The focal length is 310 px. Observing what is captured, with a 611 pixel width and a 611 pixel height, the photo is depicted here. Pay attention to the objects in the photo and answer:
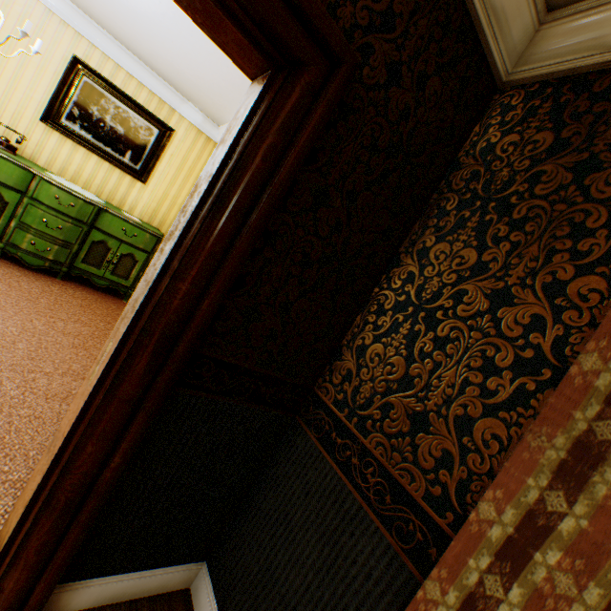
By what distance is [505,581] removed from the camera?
76 centimetres

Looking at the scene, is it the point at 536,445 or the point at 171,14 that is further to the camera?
the point at 171,14

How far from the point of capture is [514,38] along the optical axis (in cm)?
133

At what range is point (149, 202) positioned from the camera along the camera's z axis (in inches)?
202

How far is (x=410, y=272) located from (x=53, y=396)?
269 centimetres

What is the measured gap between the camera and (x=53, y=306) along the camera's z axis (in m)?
3.49

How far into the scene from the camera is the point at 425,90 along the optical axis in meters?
1.26

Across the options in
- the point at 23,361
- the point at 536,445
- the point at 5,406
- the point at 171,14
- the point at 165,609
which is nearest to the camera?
the point at 536,445

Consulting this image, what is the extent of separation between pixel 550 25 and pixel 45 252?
517 centimetres

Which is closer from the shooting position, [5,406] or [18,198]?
[5,406]

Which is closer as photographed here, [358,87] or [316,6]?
[316,6]

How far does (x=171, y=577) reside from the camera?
1547 mm

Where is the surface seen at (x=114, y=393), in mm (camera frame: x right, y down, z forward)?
(-660, 304, 1053)

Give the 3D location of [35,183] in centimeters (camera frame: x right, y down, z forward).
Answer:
(-329, -148, 372)

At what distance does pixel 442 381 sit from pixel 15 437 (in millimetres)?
2449

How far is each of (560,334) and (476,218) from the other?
0.58 m

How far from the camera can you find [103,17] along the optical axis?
3721mm

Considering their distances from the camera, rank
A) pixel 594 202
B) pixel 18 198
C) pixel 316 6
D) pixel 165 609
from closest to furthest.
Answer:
1. pixel 316 6
2. pixel 594 202
3. pixel 165 609
4. pixel 18 198

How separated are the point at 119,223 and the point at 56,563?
166 inches

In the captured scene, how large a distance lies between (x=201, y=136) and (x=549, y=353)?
576cm

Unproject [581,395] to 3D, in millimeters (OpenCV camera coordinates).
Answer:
(705, 230, 779)

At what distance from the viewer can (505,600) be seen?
29.3 inches

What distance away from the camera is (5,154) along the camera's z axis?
354 centimetres
